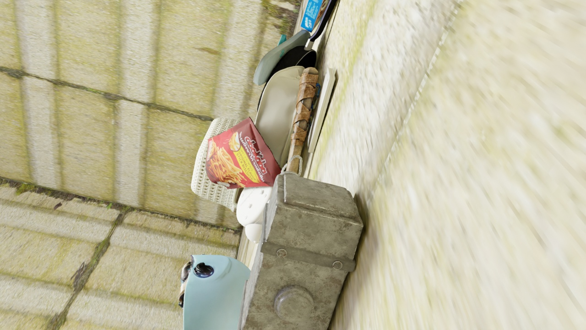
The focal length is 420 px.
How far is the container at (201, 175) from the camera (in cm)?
105.2
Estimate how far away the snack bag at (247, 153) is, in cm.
83.2
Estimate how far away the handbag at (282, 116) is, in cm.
86.0
